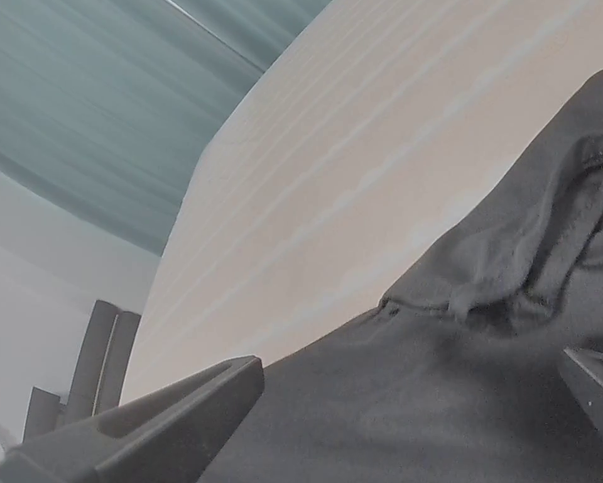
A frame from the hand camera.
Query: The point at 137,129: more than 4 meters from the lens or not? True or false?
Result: False.
